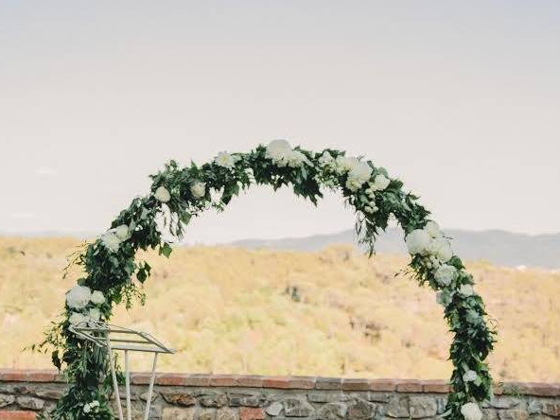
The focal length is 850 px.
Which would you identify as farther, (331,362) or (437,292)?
(331,362)

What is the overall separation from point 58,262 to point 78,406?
508 inches

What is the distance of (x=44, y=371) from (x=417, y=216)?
106 inches

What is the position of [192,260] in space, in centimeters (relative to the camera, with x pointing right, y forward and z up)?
(-173, 1672, -100)

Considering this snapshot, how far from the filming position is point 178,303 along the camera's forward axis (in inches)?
584

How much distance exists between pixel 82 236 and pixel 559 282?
10179 mm

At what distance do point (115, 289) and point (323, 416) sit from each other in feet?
5.68

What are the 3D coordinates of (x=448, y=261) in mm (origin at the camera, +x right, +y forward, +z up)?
(846, 4251, -258)

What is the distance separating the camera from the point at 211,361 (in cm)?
1327

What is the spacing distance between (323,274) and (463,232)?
12.2 m

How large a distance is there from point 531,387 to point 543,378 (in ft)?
31.8

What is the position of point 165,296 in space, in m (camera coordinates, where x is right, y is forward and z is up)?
(-2.05, 15.07, -1.54)

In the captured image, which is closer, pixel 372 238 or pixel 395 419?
pixel 372 238

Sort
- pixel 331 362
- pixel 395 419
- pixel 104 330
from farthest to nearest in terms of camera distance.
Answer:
pixel 331 362
pixel 395 419
pixel 104 330

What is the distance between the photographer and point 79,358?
13.7ft

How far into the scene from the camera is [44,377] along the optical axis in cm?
539

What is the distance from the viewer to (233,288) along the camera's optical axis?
1603cm

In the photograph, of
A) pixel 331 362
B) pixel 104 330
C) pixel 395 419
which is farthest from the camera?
pixel 331 362

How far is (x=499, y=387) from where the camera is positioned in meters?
5.14

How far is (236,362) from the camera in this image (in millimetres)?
13402

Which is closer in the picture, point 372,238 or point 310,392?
point 372,238

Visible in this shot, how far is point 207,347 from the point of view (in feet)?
44.7

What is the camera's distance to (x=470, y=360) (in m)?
4.16
